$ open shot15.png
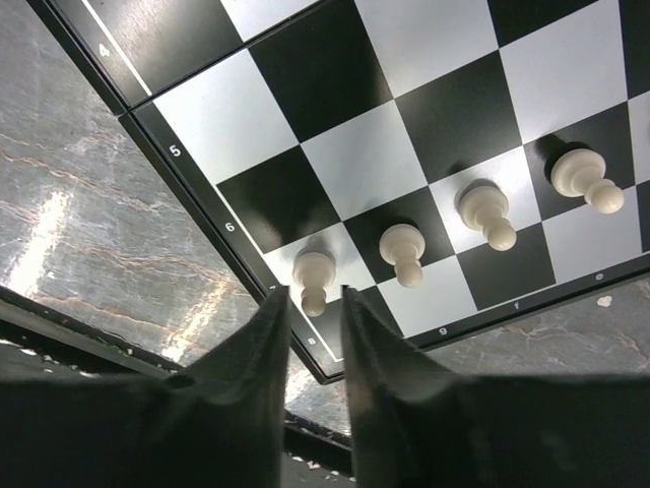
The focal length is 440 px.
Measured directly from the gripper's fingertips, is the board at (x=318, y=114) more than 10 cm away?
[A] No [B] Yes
[A] No
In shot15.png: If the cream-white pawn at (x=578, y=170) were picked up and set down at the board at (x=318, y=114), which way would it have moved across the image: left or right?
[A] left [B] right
[A] left
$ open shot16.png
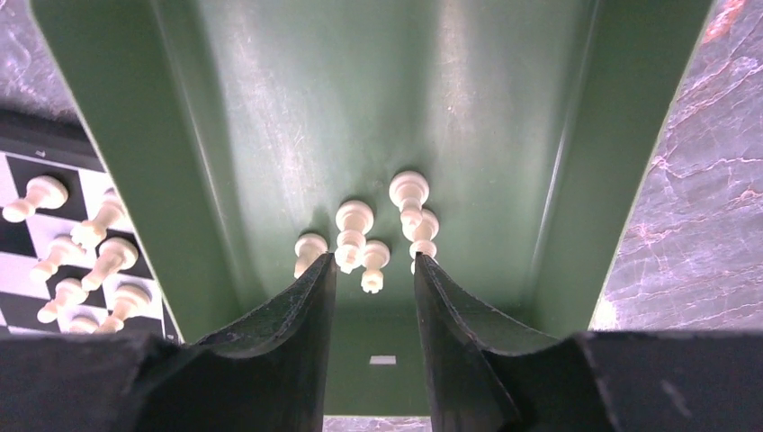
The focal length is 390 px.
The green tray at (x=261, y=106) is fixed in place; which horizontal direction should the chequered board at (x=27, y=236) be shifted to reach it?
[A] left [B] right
[B] right
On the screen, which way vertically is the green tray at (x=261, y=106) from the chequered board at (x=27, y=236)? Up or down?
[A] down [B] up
[B] up
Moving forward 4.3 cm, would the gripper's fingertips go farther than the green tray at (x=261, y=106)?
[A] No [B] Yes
[A] No
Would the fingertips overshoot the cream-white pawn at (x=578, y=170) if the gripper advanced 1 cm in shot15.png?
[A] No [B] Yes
[A] No
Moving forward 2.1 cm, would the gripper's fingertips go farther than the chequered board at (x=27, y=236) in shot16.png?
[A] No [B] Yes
[A] No
